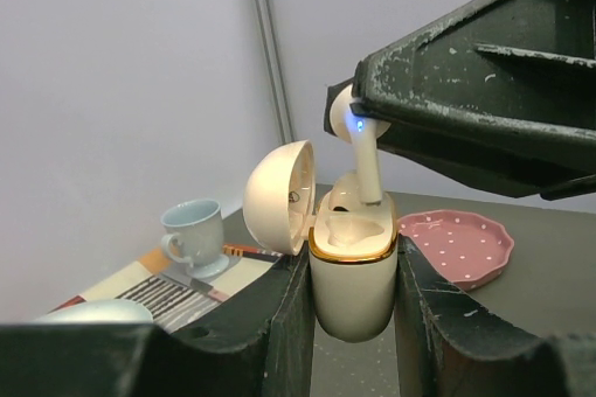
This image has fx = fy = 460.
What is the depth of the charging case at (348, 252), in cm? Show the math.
Real size ≈ 5.2 cm
Endpoints: (272, 152), (392, 309)
Apparent size = √((392 - 272)² + (309 - 152)²) = 198 px
Distance from the camera = focal length · real size / apparent size = 460 · 5.2 / 198 = 12.1 cm
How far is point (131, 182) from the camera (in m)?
0.721
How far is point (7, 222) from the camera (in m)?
0.577
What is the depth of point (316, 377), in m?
0.468
